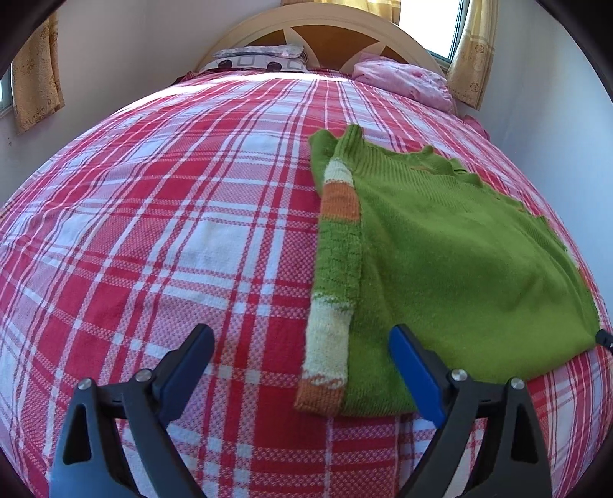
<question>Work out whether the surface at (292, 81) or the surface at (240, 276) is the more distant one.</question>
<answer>the surface at (292, 81)</answer>
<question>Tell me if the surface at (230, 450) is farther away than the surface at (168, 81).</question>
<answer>no</answer>
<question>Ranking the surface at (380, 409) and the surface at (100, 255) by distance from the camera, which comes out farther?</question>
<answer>the surface at (100, 255)</answer>
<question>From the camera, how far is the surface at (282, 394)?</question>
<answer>9.5 centimeters</answer>
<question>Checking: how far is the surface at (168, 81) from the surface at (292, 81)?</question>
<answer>133.3 centimeters</answer>
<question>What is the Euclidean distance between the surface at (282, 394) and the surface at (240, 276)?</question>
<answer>7.4 centimeters</answer>
